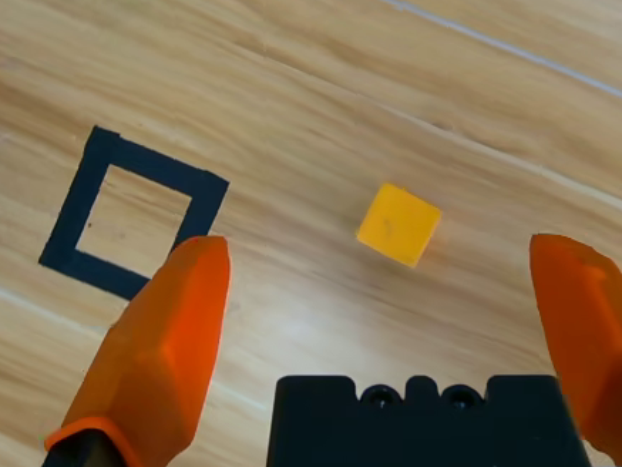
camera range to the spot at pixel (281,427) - 8 cm.
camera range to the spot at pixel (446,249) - 37 cm.
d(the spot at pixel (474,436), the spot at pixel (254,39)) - 35 cm.
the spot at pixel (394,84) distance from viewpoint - 37 cm.
